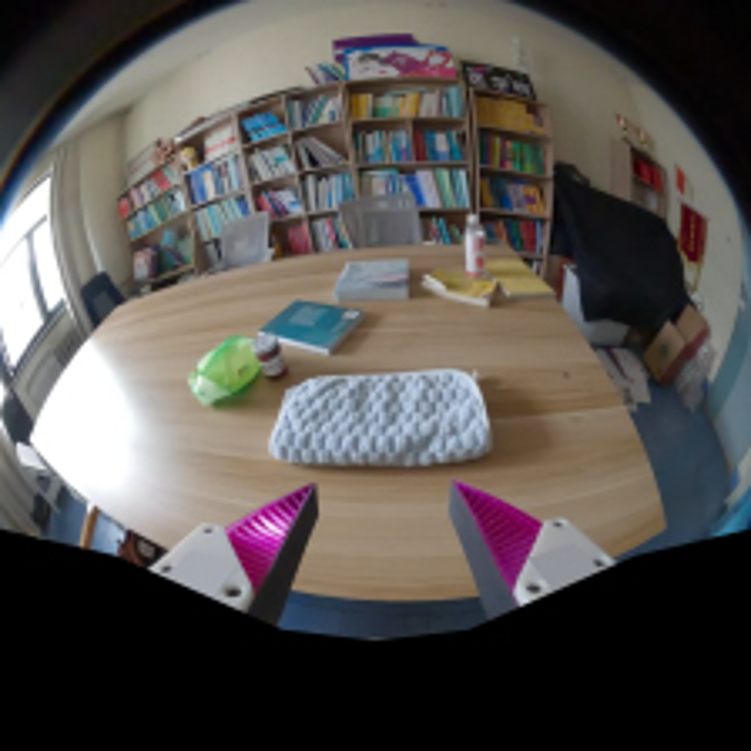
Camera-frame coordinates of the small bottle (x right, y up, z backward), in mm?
(290, 378, -772)
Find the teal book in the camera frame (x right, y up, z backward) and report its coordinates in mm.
(-156, 120, -716)
